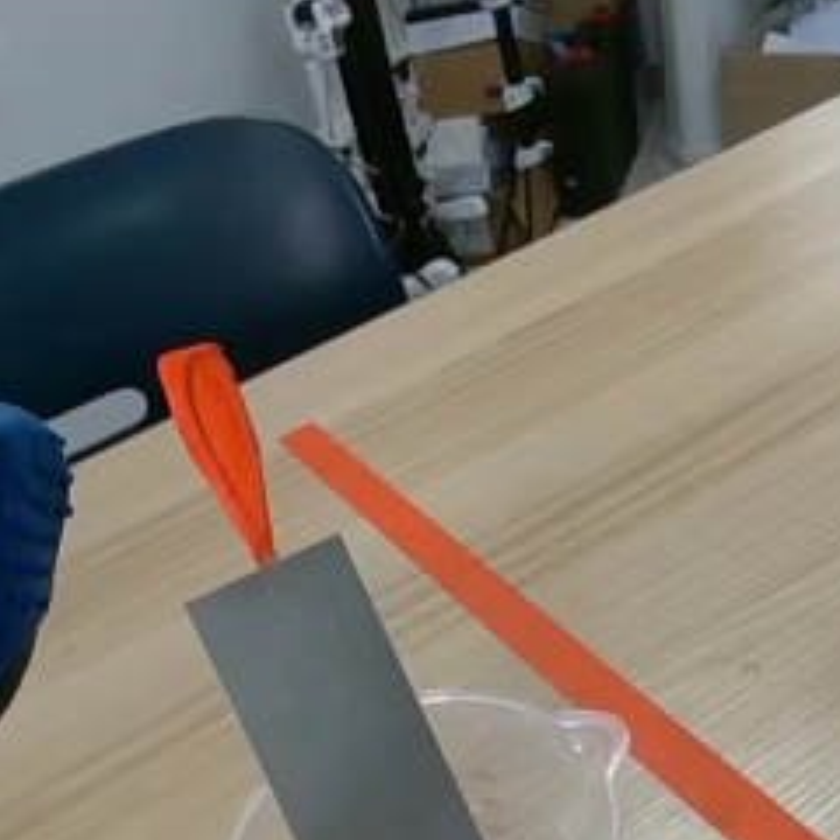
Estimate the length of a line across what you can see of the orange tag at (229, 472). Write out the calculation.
Physical span ≈ 5.8 cm
Edges: (187, 346), (259, 562)
Span in the image = √((259 - 187)² + (562 - 346)²) = 228 px
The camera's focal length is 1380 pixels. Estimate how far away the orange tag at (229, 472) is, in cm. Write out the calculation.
Distance = focal length × physical span / span in the image = 1380 × 5.8 / 228 = 35.1 cm
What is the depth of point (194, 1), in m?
1.83
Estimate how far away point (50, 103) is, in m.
1.57
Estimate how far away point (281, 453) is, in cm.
63.9
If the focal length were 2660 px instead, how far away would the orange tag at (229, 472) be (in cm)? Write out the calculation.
Distance = focal length × physical span / span in the image = 2660 × 5.8 / 228 = 67.7 cm
